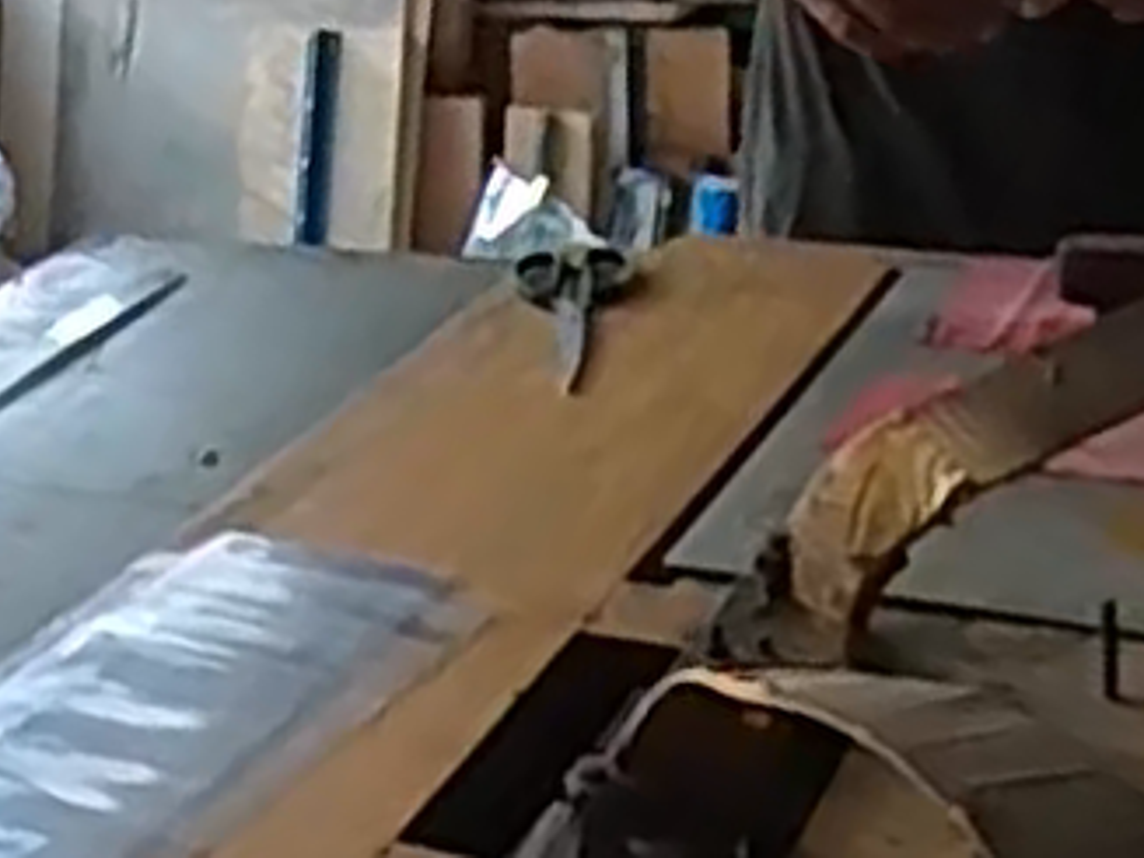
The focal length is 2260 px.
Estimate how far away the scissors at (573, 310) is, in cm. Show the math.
Edges: (571, 243), (571, 394)
Real span across the view ≈ 8.8 cm
Span in the image = 394 - 243 = 151 px
Depth = focal length * real span / span in the image = 2260 * 8.8 / 151 = 131.7 cm
